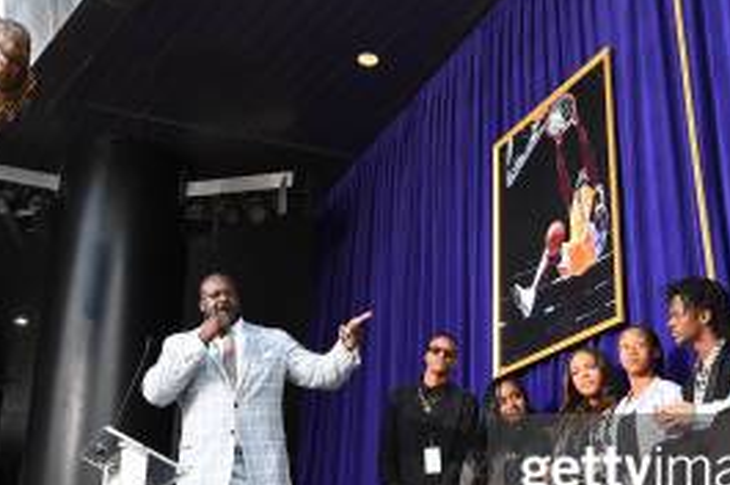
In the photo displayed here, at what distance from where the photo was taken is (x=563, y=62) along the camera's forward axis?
194 inches

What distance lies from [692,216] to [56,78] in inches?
155

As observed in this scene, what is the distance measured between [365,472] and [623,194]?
278 cm

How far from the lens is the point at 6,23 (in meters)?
4.93

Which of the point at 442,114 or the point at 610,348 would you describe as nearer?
the point at 610,348

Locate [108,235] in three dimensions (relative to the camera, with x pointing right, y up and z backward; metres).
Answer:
(-1.58, 0.04, -6.71)

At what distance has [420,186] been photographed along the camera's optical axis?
626cm

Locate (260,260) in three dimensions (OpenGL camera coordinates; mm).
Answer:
(-845, -149, -8761)

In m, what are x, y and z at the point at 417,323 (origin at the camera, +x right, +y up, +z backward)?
(0.29, -0.45, -6.01)

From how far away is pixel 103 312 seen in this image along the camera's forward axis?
6.52 meters

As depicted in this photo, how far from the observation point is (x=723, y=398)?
3.11 meters

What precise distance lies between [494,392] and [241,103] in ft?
9.09

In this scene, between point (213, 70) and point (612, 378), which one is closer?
point (612, 378)

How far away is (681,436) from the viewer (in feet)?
7.89

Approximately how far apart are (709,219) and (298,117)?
347 centimetres

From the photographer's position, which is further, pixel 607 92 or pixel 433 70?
pixel 433 70

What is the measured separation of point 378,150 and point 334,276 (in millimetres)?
990

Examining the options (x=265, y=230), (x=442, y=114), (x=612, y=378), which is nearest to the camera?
(x=612, y=378)

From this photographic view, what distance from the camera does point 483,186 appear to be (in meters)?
5.50

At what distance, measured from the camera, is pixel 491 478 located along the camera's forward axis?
167 inches

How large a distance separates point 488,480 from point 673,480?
6.65 ft

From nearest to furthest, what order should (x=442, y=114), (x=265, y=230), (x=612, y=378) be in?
(x=612, y=378), (x=442, y=114), (x=265, y=230)

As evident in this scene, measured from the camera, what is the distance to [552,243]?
15.4 feet
